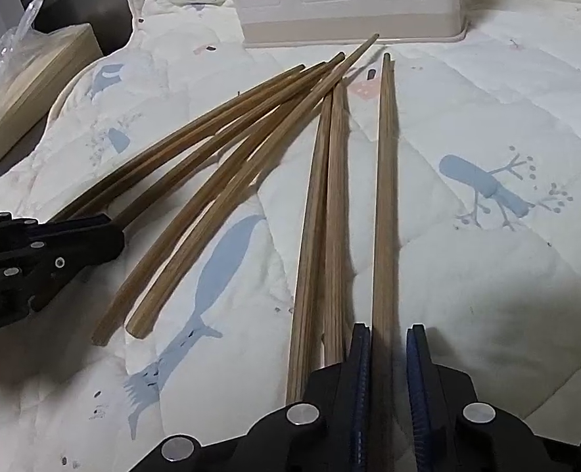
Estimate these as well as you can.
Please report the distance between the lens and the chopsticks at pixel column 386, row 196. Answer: Its depth is about 16.3 cm.
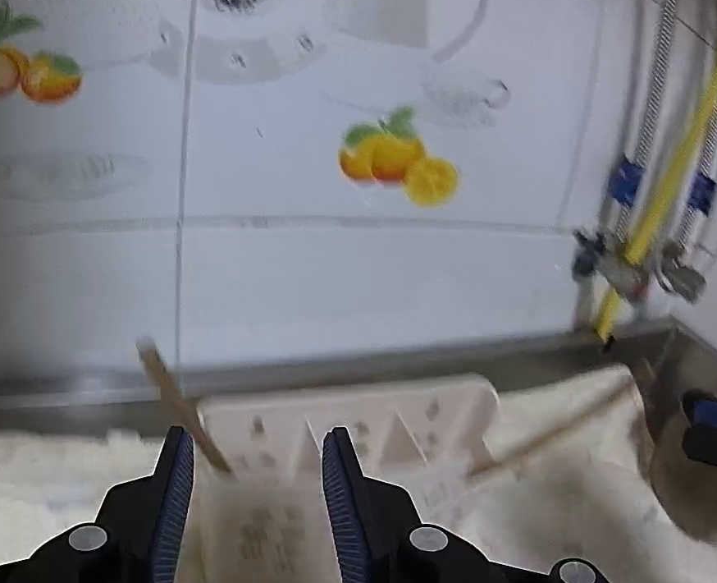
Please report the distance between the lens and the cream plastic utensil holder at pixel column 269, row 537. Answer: Its depth is about 25.5 cm.
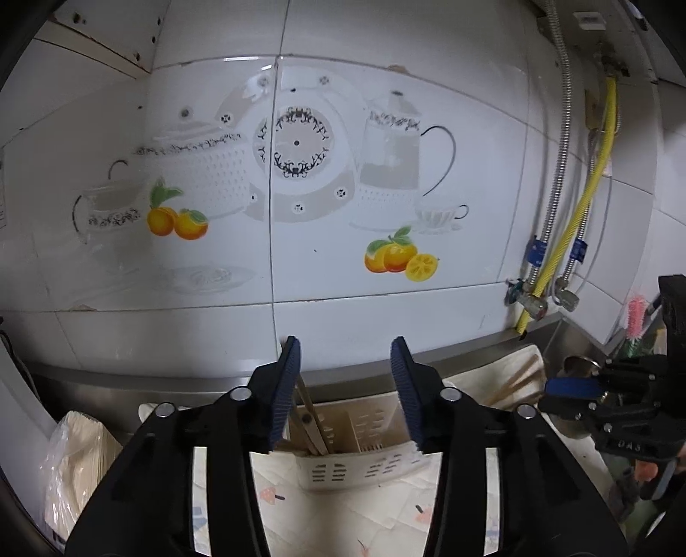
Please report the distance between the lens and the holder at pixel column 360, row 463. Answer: Its depth is about 22.0 cm.
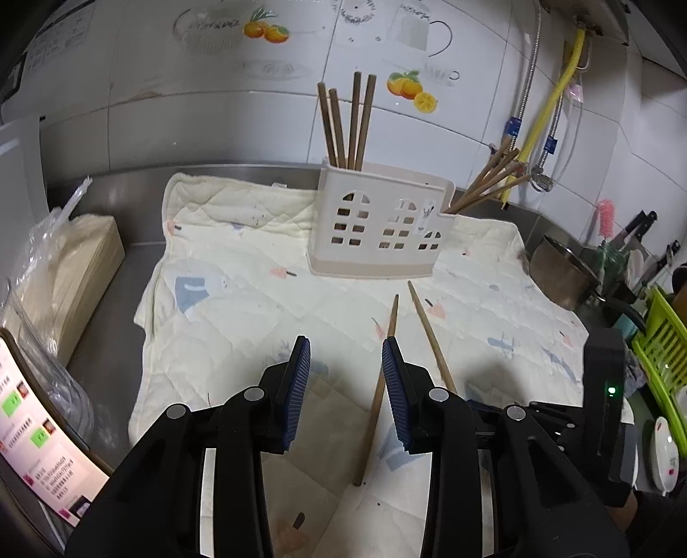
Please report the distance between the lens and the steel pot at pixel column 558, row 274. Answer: Its depth is about 40.1 cm.
